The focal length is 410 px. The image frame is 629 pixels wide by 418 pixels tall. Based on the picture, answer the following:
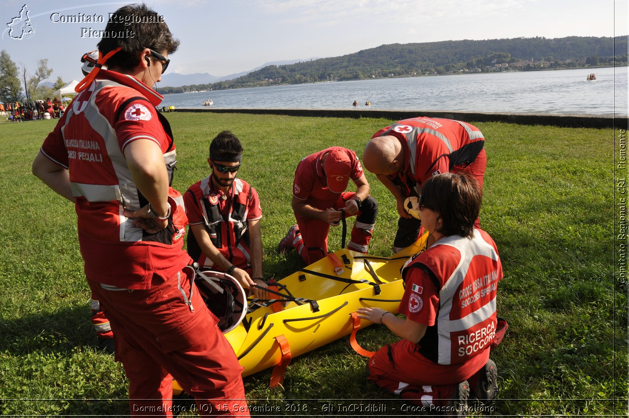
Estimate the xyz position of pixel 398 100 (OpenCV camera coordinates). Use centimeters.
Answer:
(713, -918, 3516)

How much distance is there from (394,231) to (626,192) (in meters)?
3.35

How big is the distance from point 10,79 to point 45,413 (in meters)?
64.1

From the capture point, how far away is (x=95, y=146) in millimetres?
1789

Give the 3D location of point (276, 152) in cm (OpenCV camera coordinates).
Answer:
(-99, -149, 1090)

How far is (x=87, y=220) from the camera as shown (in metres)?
1.91

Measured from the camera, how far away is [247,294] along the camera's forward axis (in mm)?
3811

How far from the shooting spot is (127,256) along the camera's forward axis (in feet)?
6.13

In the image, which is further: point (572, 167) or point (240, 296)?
point (572, 167)

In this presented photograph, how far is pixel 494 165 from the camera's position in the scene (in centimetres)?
809

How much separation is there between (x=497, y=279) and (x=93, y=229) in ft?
7.27

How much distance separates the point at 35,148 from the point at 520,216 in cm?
1655

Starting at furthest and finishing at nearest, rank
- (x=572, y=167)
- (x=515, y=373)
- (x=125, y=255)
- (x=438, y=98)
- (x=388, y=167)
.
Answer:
(x=438, y=98)
(x=572, y=167)
(x=388, y=167)
(x=515, y=373)
(x=125, y=255)

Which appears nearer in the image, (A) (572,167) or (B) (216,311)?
(B) (216,311)

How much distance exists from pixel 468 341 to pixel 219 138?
2.50 meters

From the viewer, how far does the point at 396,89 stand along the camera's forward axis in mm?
57688

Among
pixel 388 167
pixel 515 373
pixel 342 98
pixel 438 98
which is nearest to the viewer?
pixel 515 373

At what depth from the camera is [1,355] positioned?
3455 mm

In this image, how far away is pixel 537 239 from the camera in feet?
15.5

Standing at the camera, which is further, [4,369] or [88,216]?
[4,369]

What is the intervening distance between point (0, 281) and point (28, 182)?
251 inches

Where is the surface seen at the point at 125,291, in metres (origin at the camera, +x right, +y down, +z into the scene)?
(-0.88, 0.39, 1.93)

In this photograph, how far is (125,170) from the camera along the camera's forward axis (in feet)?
5.85
